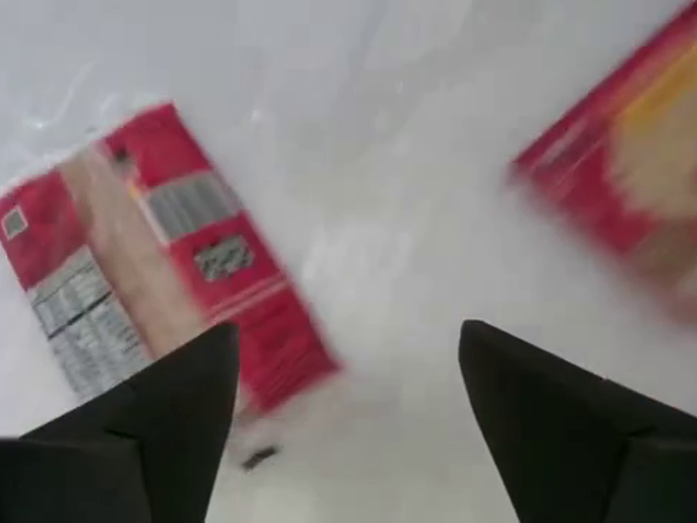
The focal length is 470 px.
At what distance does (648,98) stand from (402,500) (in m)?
0.21

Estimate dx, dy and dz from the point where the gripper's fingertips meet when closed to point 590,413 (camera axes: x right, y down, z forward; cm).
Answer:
(3.2, 0.1, -4.2)

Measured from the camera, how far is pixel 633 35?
250 mm

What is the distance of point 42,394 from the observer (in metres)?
0.19

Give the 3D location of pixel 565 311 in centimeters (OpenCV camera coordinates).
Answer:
(9.2, 2.1, 20.7)

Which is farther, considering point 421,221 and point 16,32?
point 16,32

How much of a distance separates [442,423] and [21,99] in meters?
0.27

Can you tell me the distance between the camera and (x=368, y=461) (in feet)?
0.62

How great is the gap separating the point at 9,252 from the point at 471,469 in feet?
0.73

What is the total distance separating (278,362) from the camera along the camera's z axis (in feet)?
0.61

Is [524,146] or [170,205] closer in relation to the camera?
[170,205]

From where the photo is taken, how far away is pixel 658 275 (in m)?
0.21

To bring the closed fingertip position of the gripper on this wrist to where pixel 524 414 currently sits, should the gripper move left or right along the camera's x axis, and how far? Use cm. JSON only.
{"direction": "right", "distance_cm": 2.9}

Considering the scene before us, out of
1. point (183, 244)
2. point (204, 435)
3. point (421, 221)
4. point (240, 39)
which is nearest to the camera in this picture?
point (204, 435)

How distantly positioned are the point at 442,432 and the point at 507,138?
14.0 cm

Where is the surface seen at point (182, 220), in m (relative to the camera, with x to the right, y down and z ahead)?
(-0.073, -0.018, 0.201)

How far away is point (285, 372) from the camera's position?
0.603ft

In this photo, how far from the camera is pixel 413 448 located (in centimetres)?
19.0

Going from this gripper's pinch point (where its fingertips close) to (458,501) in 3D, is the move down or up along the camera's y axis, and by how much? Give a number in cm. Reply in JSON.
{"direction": "down", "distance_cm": 7.3}

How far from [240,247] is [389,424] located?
0.10 meters

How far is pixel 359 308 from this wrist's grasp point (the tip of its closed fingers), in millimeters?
97

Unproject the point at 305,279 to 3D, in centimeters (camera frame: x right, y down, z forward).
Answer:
(-2.0, 0.8, 21.1)

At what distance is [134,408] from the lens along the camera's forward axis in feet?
0.21

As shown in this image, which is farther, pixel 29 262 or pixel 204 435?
pixel 29 262

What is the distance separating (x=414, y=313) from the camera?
0.21 metres

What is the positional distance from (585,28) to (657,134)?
7.3cm

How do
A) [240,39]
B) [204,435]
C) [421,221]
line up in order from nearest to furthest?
[204,435] → [421,221] → [240,39]
